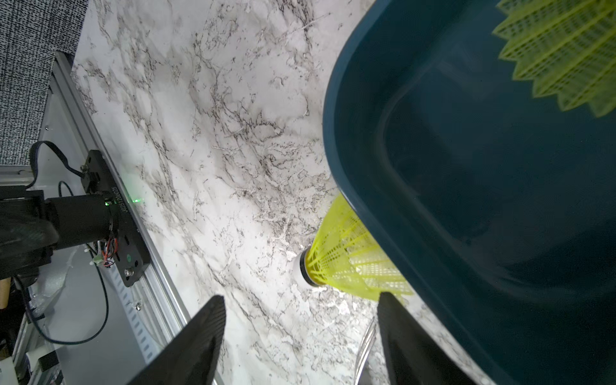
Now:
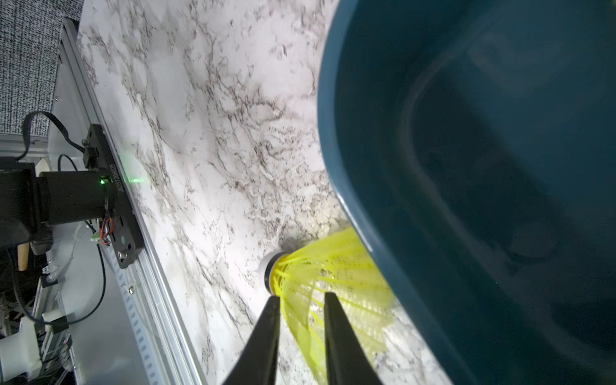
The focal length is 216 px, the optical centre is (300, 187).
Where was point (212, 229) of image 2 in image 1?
[223, 235]
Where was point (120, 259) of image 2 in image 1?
[126, 277]
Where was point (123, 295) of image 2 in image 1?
[128, 314]
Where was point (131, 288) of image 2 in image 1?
[138, 304]
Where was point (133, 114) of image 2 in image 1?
[137, 138]
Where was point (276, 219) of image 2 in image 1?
[282, 219]
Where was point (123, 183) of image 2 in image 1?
[126, 204]
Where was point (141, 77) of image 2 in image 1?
[145, 105]
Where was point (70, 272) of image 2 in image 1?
[61, 302]
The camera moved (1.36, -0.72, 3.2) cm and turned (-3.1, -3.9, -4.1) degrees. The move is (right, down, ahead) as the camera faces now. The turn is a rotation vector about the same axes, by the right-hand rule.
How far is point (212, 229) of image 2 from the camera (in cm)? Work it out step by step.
In image 1: (223, 235)
Lens distortion: small
With the camera's turn undone = (223, 235) rotated by (3.1, 3.9, 4.1) degrees = (237, 217)
Disparity in x = 237 − 212 = 25 px
Pixels from centre = 237 − 300 = -63 px
Depth = (focal length × move right − pixels from centre × move ahead) / disparity = (216 × 1.36 − (-63) × 3.2) / 25 = (293.76 − (-201.6)) / 25 = 495.36 / 25 = 19.8 cm
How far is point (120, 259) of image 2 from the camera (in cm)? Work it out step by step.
In image 1: (126, 277)
Lens distortion: small
With the camera's turn undone = (126, 277) rotated by (3.1, 3.9, 4.1) degrees = (147, 248)
Disparity in x = 147 − 120 = 27 px
Pixels from centre = 147 − 300 = -153 px
Depth = (focal length × move right − pixels from centre × move ahead) / disparity = (216 × 1.36 − (-153) × 3.2) / 27 = (293.76 − (-489.6)) / 27 = 783.36 / 27 = 29.0 cm
